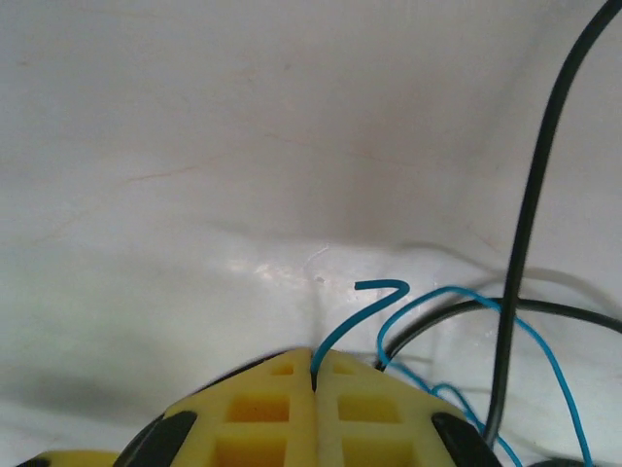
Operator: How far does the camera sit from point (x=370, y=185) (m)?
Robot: 0.111 meters
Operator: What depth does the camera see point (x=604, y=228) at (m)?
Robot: 0.104 meters
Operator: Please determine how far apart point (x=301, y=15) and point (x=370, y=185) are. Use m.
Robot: 0.048 meters
